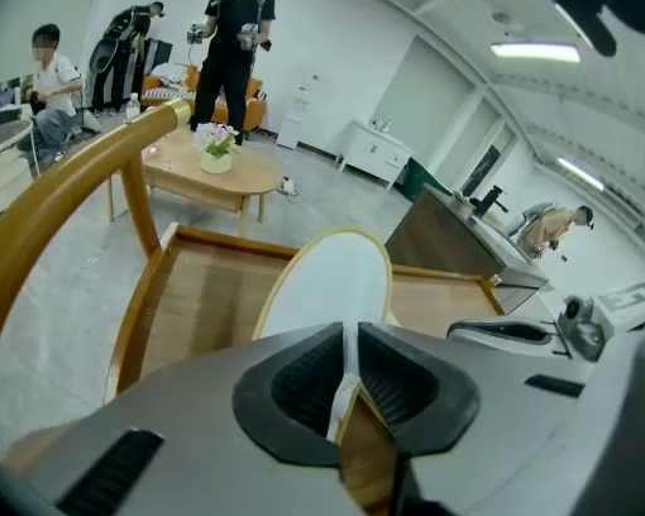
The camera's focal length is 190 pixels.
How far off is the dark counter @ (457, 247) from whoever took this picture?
0.52 meters

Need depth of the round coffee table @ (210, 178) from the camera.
0.66 meters

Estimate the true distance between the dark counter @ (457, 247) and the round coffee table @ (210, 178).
0.91 meters

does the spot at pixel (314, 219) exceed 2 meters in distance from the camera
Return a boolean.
false

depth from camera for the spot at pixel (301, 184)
1.89 meters

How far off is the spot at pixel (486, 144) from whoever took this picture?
2.65 meters

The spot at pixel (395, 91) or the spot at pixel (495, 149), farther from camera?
the spot at pixel (495, 149)

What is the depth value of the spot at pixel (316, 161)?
2.57 meters

